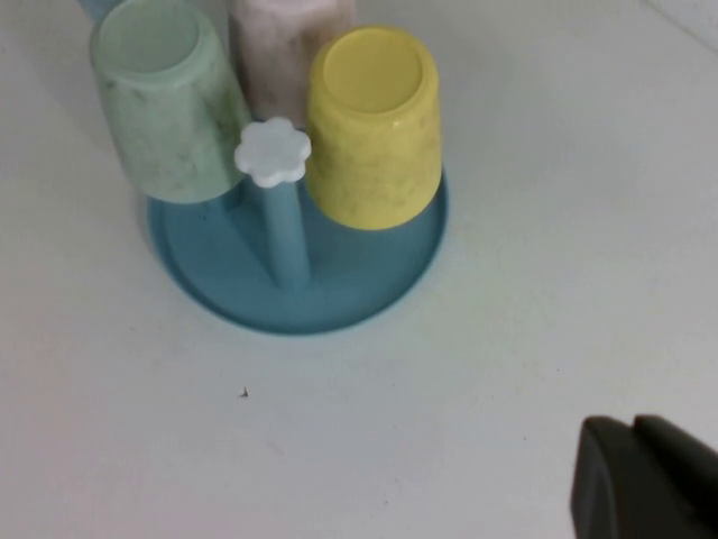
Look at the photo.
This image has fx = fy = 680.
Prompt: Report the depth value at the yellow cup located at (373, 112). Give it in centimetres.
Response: The yellow cup located at (373, 112) sits about 29 centimetres away.

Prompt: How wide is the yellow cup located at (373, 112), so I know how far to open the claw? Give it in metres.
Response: It's about 0.06 metres across.

